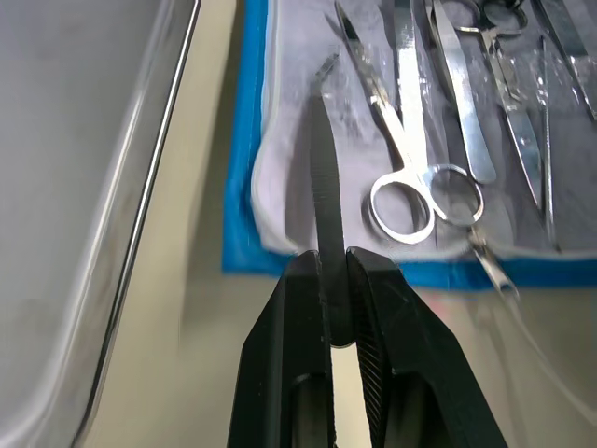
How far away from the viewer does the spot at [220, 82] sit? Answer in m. 0.178
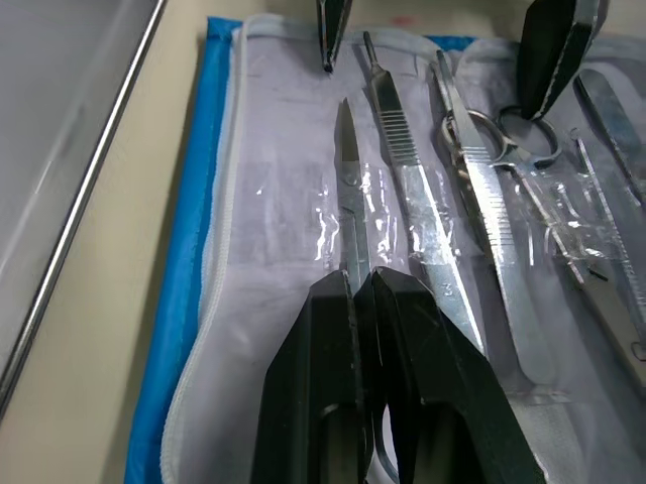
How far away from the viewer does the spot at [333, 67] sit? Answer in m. 0.145
